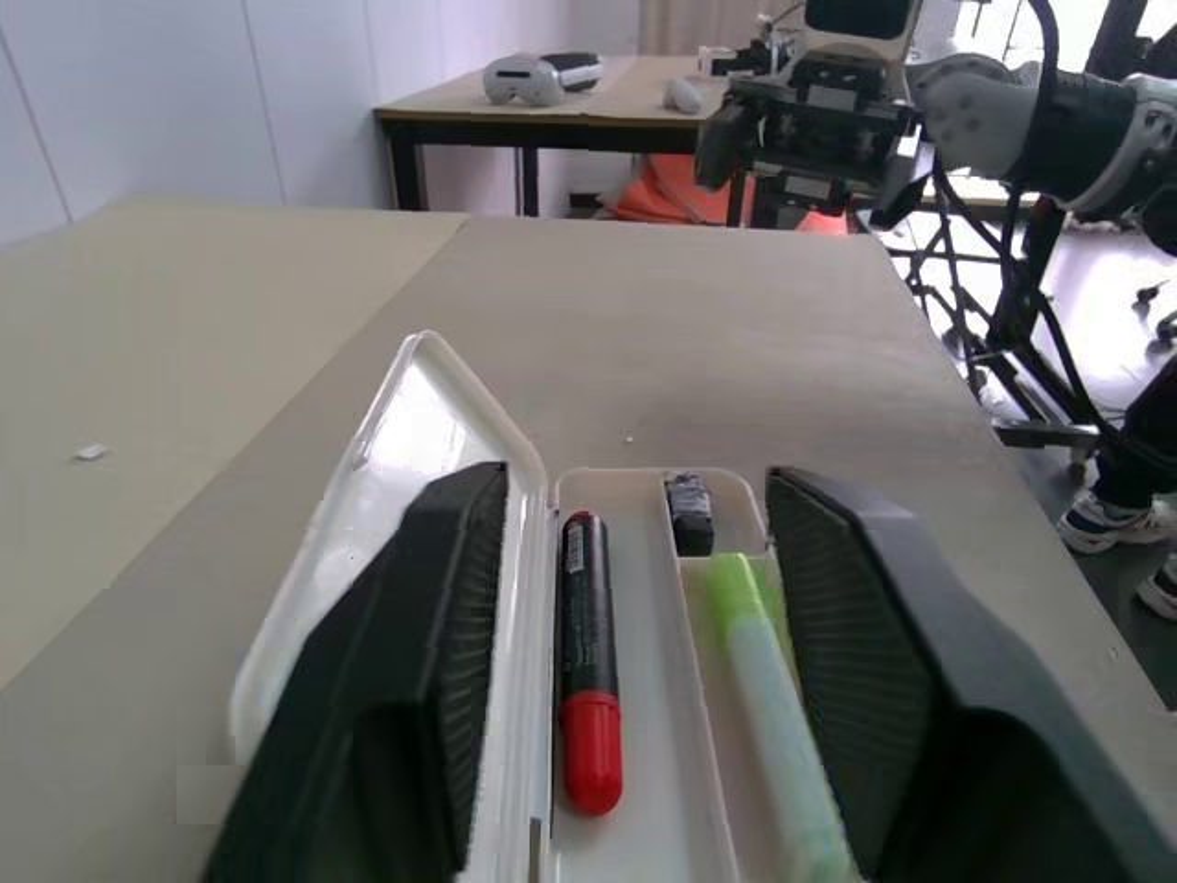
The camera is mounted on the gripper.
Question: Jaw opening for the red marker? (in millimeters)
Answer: Close to 17 mm.

